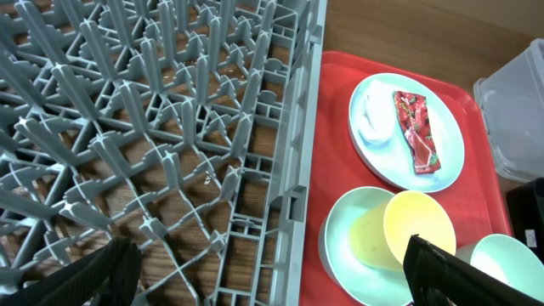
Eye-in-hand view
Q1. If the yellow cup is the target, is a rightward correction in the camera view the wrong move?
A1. no

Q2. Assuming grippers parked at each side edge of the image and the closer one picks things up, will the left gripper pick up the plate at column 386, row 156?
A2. no

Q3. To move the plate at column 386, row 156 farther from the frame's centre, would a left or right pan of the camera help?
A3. left

